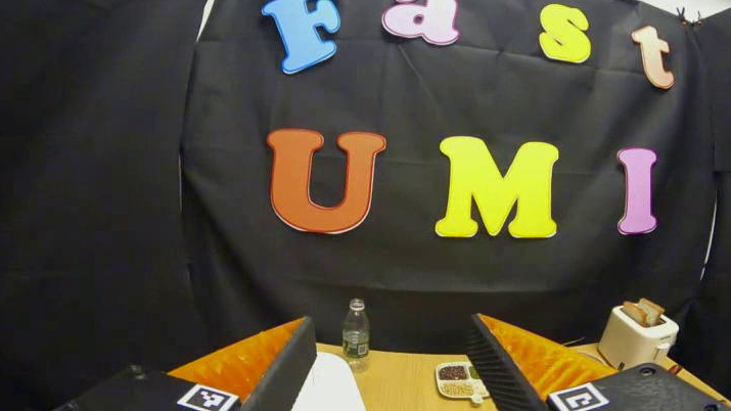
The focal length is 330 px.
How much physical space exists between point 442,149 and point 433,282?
383mm

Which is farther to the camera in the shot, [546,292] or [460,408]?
[546,292]

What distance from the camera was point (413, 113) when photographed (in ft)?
2.574

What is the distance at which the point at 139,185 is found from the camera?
2.255ft

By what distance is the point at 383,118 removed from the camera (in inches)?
31.20

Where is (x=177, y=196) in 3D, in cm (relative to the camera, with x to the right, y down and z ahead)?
(-51.8, -1.5, 79.1)

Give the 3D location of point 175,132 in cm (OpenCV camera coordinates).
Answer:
(-52.8, -21.0, 76.6)

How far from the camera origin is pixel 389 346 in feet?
2.657

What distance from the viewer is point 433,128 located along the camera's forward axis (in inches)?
30.84

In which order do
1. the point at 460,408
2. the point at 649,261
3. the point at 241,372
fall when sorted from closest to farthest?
the point at 241,372 → the point at 460,408 → the point at 649,261

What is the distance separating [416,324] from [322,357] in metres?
0.392

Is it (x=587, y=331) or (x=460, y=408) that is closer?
(x=460, y=408)

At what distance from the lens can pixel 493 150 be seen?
77.1cm

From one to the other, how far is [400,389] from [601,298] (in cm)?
62.7

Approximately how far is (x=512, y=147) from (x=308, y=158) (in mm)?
528

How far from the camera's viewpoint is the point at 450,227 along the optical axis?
2.626 ft

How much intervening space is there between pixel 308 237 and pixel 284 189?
0.151m

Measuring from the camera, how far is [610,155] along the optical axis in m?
0.701

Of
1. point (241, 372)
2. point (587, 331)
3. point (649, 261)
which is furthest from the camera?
point (587, 331)

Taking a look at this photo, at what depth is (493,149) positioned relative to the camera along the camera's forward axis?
30.36 inches

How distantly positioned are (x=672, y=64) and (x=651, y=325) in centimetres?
86.7

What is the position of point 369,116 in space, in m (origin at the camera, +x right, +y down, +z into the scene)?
(0.007, -0.255, 0.796)

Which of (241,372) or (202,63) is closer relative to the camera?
(241,372)
